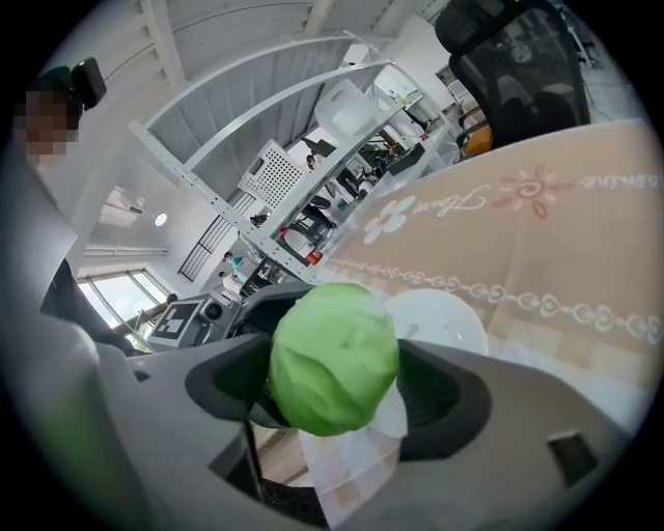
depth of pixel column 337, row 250 22.4 inches.
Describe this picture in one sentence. A gripper holds a green cabbage beside a table with a beige patterned cloth, with a metal shelf and a black mesh chair in the background.
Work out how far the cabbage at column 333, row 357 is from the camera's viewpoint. 2.2 inches.
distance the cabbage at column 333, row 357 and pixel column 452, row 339 4.9 inches.
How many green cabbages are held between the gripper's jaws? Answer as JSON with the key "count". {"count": 1}
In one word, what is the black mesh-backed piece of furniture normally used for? Sitting
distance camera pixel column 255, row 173 22.3 inches.
